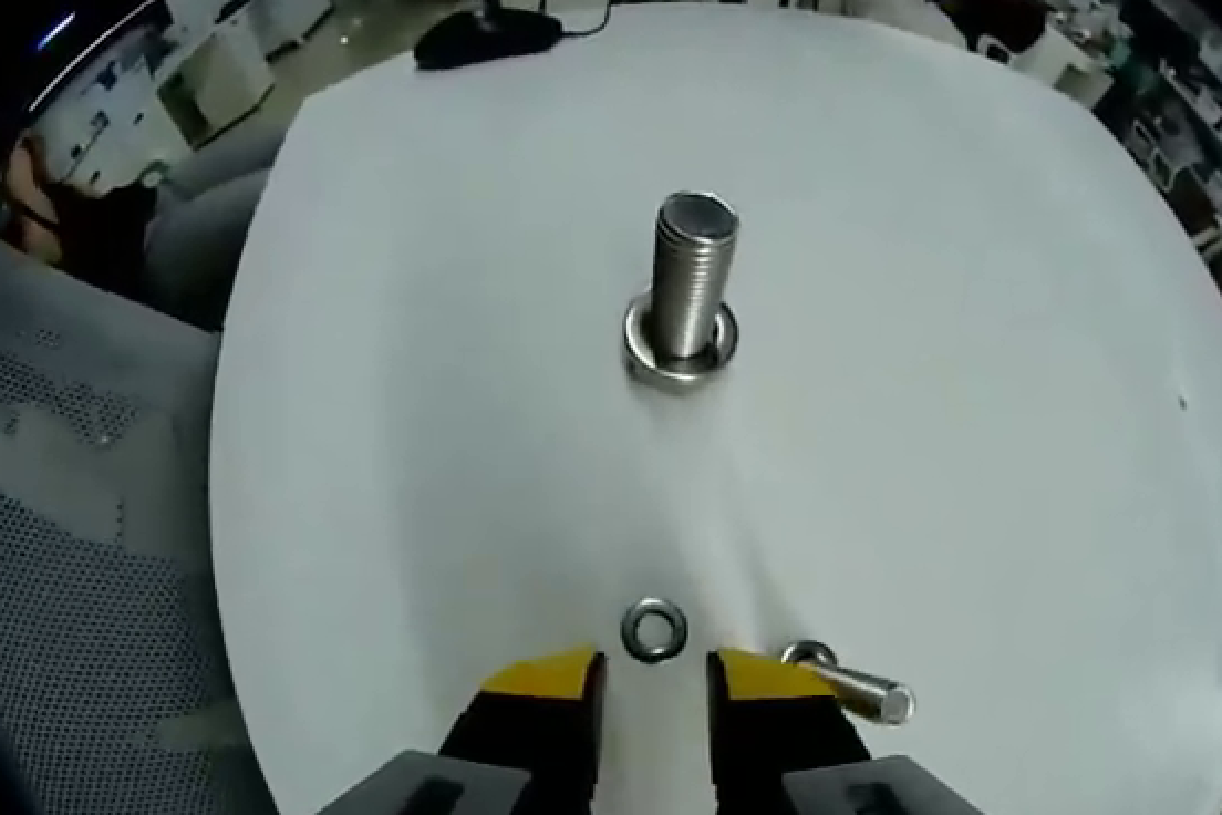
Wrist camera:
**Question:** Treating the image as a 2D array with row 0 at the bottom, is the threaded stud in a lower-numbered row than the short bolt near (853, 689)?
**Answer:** No.

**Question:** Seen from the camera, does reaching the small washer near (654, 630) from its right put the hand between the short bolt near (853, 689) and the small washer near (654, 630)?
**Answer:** Yes.

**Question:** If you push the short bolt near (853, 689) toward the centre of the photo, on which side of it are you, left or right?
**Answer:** Right.

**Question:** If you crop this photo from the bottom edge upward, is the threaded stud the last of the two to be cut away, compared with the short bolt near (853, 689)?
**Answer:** Yes.

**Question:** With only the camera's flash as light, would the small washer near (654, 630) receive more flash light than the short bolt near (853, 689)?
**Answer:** No.

